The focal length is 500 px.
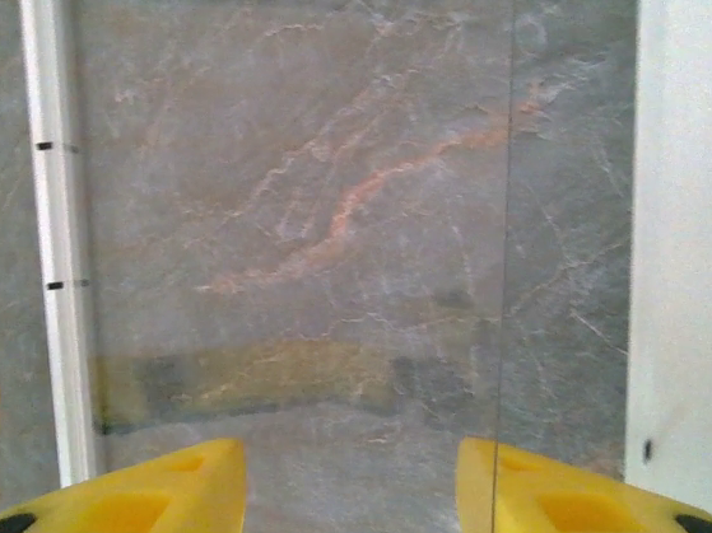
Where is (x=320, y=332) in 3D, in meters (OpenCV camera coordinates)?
(-0.014, 0.026, 0.194)

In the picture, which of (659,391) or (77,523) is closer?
(77,523)

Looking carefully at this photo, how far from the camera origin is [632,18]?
0.12m

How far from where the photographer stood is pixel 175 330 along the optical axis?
0.26 m

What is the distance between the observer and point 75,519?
63 mm

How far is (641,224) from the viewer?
4.82 inches

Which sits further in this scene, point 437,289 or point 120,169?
point 120,169

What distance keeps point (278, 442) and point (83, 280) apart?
0.18 metres

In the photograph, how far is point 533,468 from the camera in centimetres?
7.7

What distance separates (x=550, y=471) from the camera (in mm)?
76

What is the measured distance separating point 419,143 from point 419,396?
83 millimetres

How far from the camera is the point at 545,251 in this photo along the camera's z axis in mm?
138

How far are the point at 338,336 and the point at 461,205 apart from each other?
0.07 metres

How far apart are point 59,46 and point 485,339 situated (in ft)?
0.97

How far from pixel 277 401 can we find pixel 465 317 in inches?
3.90

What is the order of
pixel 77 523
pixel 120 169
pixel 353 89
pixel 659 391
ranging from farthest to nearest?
pixel 120 169 > pixel 353 89 > pixel 659 391 > pixel 77 523

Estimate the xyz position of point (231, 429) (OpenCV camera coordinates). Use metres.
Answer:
(-0.060, 0.078, 0.235)

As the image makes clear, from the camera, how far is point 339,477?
19.3cm

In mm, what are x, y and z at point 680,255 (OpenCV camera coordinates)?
(77, -3, 117)

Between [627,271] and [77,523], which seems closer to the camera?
[77,523]

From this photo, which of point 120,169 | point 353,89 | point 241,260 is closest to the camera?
point 353,89

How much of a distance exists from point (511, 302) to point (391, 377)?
52 millimetres

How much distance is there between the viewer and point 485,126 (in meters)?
0.15
